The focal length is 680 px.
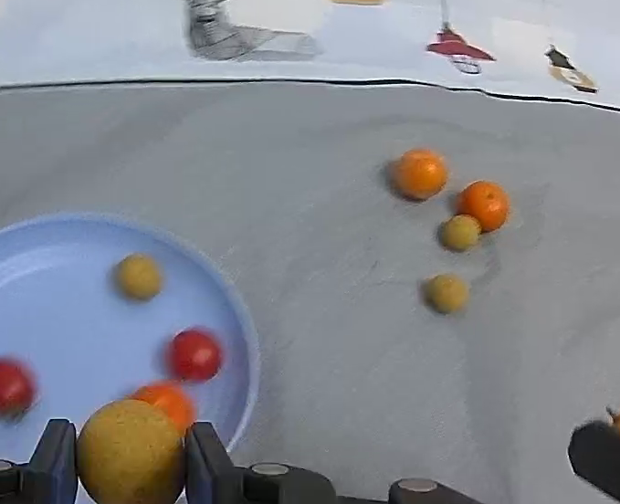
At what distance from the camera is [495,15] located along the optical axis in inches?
27.34

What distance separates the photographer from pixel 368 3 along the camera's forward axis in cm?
65.6

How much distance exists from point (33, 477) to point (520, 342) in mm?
397

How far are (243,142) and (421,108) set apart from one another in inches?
6.77

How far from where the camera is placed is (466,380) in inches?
16.55

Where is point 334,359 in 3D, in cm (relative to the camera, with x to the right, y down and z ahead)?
(1.6, 6.4, 40.9)

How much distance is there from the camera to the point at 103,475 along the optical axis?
0.415 feet

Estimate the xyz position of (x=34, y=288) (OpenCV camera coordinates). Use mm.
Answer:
(-163, 21, 378)

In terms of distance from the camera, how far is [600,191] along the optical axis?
571 millimetres

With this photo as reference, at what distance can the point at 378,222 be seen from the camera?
48.9 cm

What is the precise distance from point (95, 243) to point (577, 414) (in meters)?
0.334

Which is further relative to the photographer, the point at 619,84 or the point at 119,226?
the point at 619,84

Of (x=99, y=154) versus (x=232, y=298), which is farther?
(x=99, y=154)

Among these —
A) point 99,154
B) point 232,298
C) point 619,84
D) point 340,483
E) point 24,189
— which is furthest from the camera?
point 619,84

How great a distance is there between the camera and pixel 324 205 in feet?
1.601

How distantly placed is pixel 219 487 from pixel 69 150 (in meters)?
0.408

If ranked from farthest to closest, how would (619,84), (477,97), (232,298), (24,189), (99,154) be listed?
(619,84)
(477,97)
(99,154)
(24,189)
(232,298)

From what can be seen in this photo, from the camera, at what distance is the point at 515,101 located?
0.623 meters

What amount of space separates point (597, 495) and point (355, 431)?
0.551 feet

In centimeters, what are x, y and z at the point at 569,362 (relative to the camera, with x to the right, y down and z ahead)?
(18.4, 7.3, 44.6)

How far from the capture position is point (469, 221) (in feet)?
1.594

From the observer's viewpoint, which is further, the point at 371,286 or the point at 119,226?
the point at 371,286

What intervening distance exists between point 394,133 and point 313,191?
0.342 ft
